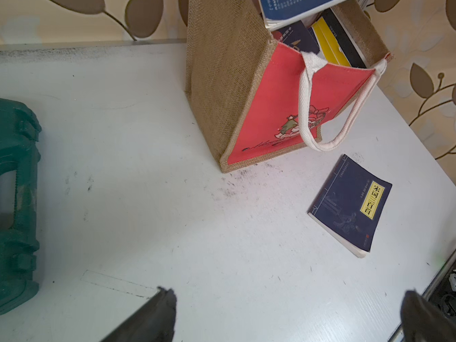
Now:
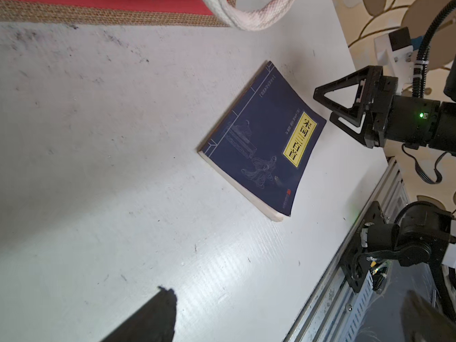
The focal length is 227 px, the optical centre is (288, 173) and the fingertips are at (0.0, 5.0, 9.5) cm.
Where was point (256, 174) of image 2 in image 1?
[343, 224]
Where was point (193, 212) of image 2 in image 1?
[308, 247]
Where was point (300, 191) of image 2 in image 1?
[377, 236]
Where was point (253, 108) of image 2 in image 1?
[337, 184]
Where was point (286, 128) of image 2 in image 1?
[361, 193]
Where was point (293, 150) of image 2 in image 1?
[367, 208]
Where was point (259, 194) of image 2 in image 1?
[346, 238]
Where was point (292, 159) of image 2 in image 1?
[367, 214]
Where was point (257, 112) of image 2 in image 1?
[339, 186]
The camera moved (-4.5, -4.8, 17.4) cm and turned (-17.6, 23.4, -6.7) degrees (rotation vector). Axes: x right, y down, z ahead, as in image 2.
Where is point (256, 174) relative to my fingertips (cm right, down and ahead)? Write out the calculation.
Same point in image 1: (343, 224)
Lens distortion: small, but non-square pixels can throw off triangulation
Estimated depth ≈ 28.2 cm
Right of the camera = (x - centre x) * depth / focal length = (256 - 288) * 28.2 / 227 = -4.0 cm
Down from the camera = (y - centre y) * depth / focal length = (174 - 173) * 28.2 / 227 = 0.1 cm
Offset = (right, down, depth) - fingertips = (-4.0, 0.1, 28.2) - (0.0, 5.0, 9.5) = (-4.0, -4.9, 18.7) cm
Would closing now pinch that exact spot? no
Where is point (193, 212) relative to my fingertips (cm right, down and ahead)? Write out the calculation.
Same point in image 1: (308, 247)
Lens distortion: small, but non-square pixels can throw off triangulation
Estimated depth ≈ 23.3 cm
Right of the camera ≈ -9.8 cm
Down from the camera ≈ 3.7 cm
Offset = (right, down, depth) - fingertips = (-9.8, 3.7, 23.3) - (0.0, 5.0, 9.5) = (-9.8, -1.3, 13.8) cm
Would closing now pinch that exact spot? no
